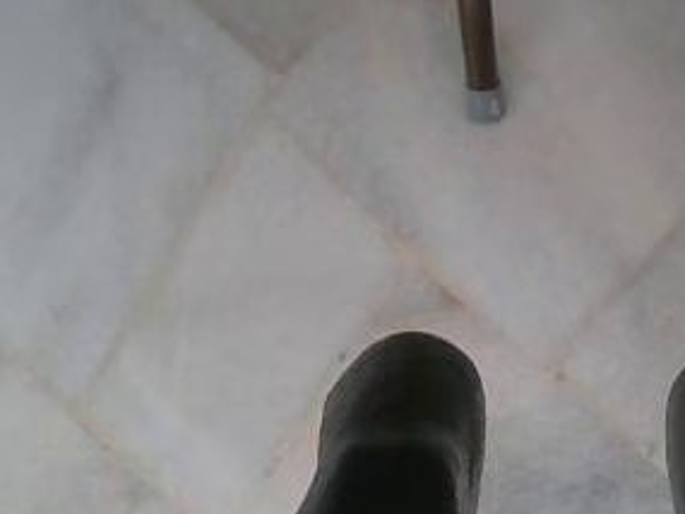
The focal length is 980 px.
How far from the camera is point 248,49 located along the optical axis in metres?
0.678

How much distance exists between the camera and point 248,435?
0.670 meters

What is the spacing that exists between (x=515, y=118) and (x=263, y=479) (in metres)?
0.291

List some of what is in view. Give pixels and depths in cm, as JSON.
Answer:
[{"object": "pale marble-tiled floor", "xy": [215, 250], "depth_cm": 68.1}]

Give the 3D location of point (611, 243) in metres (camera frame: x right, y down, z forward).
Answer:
(0.169, -0.009, 0.605)

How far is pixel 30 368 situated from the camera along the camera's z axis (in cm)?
72.1

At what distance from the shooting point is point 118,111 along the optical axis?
0.705 metres

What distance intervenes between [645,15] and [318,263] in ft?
0.859

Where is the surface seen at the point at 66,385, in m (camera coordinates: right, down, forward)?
(-0.188, 0.090, 0.712)

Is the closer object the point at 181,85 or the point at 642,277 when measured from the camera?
the point at 642,277

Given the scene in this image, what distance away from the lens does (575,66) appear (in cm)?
61.6

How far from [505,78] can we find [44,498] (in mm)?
429

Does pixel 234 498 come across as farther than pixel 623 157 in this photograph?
Yes

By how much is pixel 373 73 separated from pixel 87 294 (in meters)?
0.248

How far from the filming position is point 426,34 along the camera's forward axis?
643 mm

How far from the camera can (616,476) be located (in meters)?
0.599

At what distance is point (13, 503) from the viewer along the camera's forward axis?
28.46 inches
